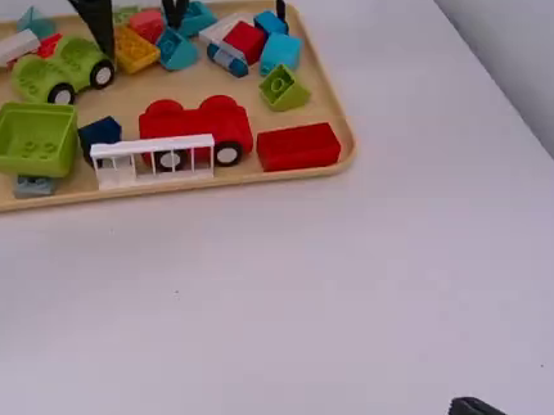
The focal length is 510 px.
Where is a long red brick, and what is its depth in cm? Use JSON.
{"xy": [298, 147], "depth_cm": 42.1}
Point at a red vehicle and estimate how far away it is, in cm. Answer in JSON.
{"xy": [196, 122], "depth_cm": 42.9}
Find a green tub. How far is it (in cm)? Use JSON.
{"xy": [31, 138], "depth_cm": 42.3}
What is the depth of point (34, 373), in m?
0.335
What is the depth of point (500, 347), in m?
0.345
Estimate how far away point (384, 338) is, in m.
0.349
